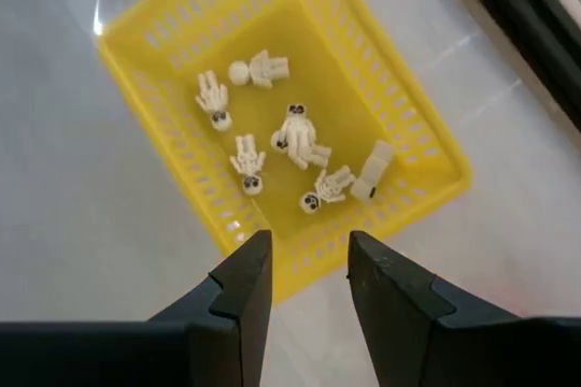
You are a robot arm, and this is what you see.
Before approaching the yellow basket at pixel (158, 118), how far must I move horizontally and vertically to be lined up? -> 2.8 inches to the left, 1.1 inches up.
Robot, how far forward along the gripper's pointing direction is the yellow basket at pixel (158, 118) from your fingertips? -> About 3.0 inches.
